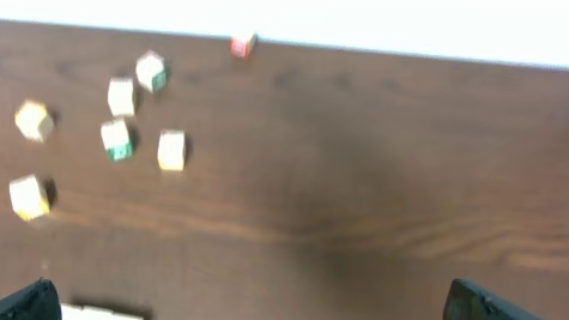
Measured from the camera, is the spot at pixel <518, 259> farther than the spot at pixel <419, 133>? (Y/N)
N.

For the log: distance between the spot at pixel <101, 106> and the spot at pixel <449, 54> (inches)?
22 inches.

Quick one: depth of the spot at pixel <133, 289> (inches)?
16 inches.

